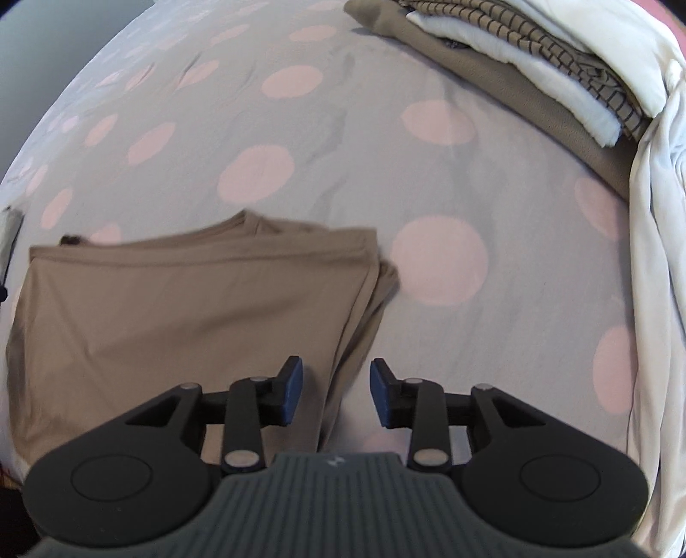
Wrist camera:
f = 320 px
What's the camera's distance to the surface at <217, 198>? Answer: 27.2cm
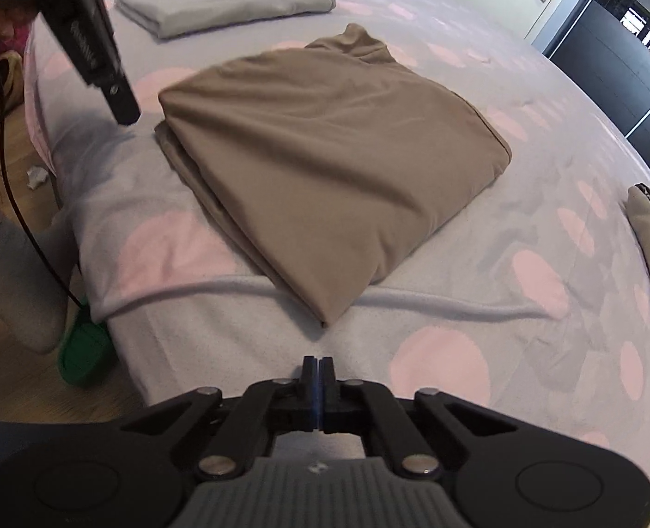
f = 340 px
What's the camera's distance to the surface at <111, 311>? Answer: 15.9cm
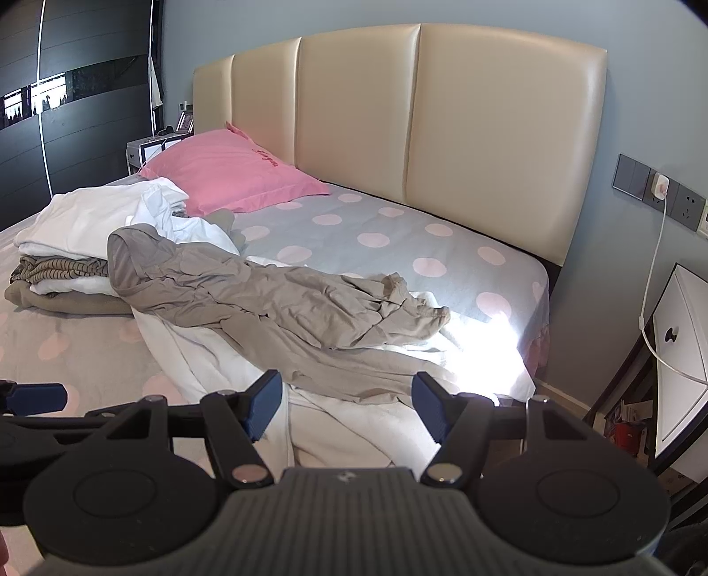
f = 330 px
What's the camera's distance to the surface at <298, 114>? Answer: 104.1cm
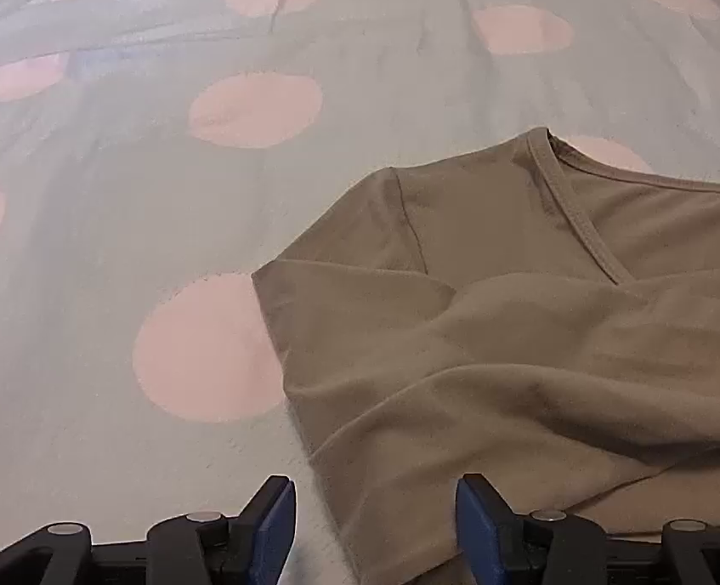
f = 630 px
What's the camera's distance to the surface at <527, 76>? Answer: 35.6cm
